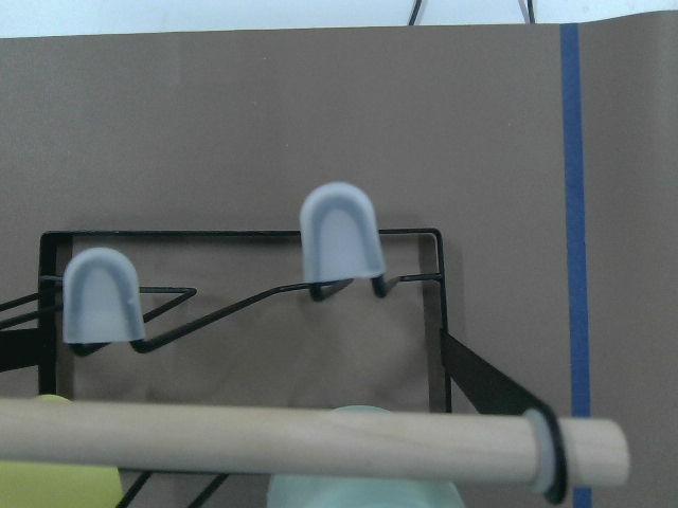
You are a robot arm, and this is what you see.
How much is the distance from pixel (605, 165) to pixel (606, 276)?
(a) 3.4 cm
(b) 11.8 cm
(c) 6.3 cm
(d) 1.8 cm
(c) 6.3 cm
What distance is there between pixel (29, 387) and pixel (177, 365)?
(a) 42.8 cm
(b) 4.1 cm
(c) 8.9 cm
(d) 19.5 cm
(c) 8.9 cm
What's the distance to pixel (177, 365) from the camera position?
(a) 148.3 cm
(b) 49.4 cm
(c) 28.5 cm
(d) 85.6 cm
(c) 28.5 cm
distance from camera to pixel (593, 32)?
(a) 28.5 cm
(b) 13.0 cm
(a) 28.5 cm
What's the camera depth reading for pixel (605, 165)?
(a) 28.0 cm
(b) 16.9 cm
(a) 28.0 cm
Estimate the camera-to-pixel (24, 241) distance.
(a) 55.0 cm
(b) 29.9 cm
(b) 29.9 cm
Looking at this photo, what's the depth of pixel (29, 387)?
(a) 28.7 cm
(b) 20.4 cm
(a) 28.7 cm
